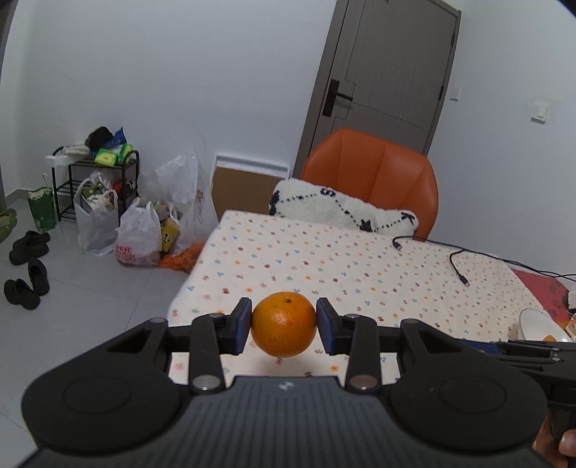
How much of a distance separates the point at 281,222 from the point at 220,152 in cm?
126.1

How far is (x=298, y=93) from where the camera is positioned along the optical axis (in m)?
1.396

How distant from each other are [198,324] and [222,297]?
0.576ft

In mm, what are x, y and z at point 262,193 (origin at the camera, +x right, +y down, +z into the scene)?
(-141, -281, 1578)

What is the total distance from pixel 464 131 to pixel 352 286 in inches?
59.72

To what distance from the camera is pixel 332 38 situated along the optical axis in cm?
121.7

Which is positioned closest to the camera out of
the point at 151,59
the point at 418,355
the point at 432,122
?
the point at 418,355

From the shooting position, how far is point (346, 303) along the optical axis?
303 mm

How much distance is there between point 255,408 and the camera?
1.99 inches

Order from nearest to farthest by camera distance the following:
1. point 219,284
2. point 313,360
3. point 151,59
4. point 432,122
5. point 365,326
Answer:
point 365,326
point 313,360
point 219,284
point 151,59
point 432,122

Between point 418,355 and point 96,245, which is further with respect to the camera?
point 96,245

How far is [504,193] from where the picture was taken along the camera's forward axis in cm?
96.0

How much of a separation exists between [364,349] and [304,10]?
5.661 ft

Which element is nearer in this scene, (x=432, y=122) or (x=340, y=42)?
(x=340, y=42)

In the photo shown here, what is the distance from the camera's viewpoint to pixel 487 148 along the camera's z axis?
1069 millimetres

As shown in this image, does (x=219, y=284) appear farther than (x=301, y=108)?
No

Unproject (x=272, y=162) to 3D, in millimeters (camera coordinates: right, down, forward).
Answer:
(-84, -482, 1602)

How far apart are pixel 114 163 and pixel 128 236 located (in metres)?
0.494

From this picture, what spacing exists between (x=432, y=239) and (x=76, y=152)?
7.405 ft

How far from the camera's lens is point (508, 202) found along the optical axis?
93.6 centimetres

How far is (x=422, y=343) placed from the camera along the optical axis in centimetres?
7.9

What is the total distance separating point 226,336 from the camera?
99 millimetres

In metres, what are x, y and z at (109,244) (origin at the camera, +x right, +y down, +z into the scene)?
(-1.011, 0.023, 1.299)
